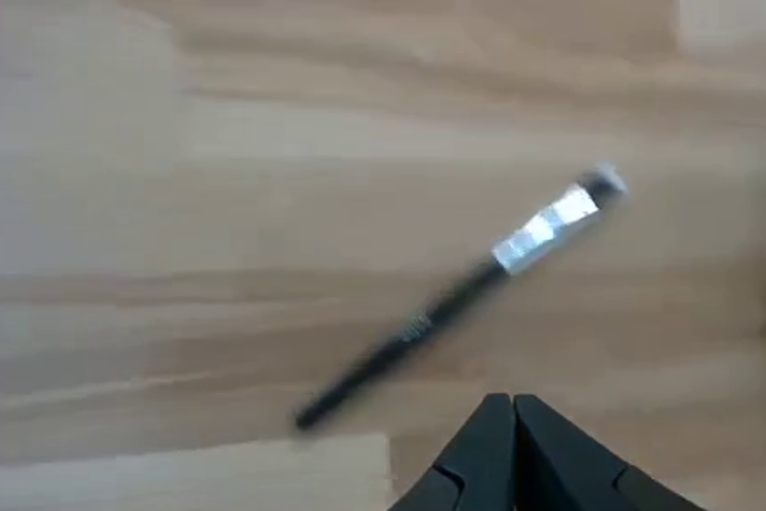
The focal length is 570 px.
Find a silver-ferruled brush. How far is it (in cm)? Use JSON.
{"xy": [455, 303], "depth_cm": 19.7}
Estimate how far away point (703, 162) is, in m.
0.23
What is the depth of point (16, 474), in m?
0.16
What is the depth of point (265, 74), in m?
0.18
